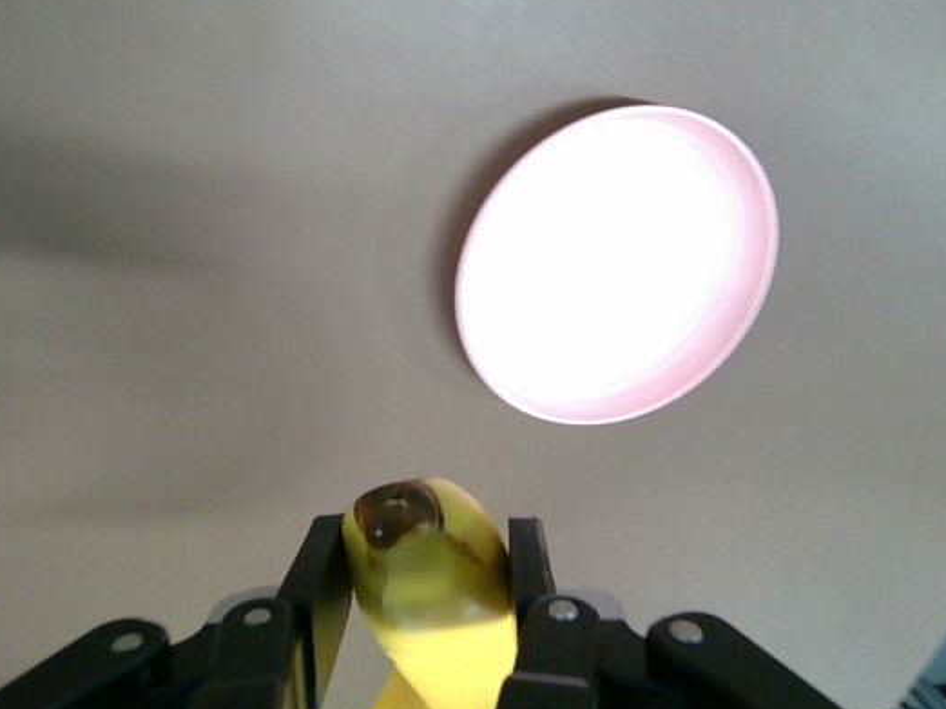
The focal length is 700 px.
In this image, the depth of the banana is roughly 6 inches.
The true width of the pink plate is 8 inches.
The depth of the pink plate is 16 inches.
